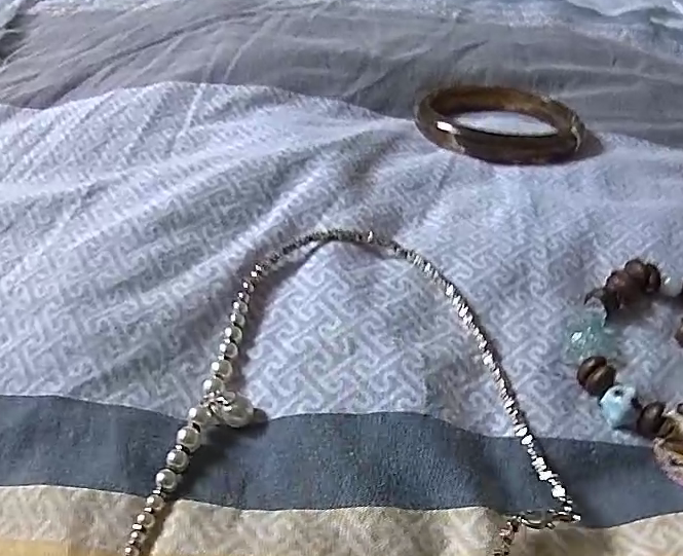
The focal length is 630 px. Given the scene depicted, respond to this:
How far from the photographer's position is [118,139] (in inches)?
9.96

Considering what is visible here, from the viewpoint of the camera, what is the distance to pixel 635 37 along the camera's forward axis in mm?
423

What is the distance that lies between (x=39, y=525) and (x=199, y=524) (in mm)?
40

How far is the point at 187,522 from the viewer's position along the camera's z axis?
127 millimetres

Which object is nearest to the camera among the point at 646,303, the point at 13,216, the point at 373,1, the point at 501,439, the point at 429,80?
the point at 501,439

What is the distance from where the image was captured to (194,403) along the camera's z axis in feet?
0.494

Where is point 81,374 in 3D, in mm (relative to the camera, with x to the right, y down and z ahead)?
(-69, 21, 157)

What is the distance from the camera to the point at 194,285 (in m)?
0.181

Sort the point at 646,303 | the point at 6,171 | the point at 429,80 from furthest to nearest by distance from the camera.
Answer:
1. the point at 429,80
2. the point at 6,171
3. the point at 646,303

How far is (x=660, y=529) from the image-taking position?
12.5cm

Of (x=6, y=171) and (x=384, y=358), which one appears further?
(x=6, y=171)

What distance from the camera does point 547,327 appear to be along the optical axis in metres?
0.175

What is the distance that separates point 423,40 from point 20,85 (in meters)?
0.228

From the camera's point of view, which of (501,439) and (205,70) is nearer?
(501,439)

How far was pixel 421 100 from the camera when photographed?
11.18 inches

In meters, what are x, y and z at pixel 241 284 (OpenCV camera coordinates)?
(-0.029, 0.001, 0.183)

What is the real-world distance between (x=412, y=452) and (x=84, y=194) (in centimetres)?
15.6

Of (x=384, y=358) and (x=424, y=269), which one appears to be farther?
(x=424, y=269)

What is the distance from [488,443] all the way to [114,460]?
0.294ft

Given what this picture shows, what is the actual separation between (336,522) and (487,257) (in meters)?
0.103

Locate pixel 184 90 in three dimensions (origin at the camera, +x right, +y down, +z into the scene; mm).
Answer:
(-76, -90, 287)

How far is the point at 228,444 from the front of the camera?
0.141 meters
